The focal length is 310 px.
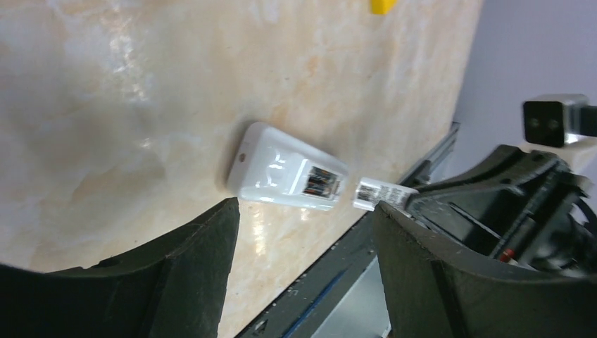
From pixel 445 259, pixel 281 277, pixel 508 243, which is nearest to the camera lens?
pixel 445 259

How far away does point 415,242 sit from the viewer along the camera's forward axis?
9.2cm

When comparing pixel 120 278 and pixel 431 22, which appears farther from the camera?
pixel 431 22

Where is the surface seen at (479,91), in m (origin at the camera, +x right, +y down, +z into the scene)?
(0.391, -0.171, 0.669)

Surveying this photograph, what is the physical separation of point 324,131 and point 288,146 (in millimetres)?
73

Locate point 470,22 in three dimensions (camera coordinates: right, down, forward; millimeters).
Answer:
(294, -258, 529)

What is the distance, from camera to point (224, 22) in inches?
6.05

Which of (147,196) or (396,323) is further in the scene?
(147,196)

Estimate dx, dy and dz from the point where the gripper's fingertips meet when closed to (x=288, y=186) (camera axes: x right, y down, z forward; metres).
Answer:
(-0.010, -0.008, 0.058)

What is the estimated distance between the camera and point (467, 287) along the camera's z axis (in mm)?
62

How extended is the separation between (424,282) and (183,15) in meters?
0.144

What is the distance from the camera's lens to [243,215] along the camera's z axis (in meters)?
0.214

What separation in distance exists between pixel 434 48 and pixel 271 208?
0.341 meters

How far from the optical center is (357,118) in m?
0.305

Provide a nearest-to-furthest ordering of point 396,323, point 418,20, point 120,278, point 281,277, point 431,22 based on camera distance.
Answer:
point 120,278, point 396,323, point 281,277, point 418,20, point 431,22

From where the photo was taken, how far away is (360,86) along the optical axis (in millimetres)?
289

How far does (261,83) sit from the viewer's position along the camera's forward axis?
0.187 metres

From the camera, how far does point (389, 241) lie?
0.391 feet

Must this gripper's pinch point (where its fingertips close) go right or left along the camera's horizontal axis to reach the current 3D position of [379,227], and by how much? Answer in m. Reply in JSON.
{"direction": "right", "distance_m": 0.034}

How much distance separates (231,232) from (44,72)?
9.1 cm

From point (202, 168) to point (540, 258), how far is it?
10.82 inches

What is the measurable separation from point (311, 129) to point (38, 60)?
174 millimetres

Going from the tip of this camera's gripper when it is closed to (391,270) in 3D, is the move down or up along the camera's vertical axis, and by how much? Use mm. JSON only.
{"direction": "down", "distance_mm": 20}

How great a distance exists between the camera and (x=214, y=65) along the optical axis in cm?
15.7

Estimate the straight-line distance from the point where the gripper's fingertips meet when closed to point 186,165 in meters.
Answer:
0.068

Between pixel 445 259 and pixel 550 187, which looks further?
pixel 550 187

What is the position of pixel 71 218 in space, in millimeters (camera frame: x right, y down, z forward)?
(-98, 21, 127)
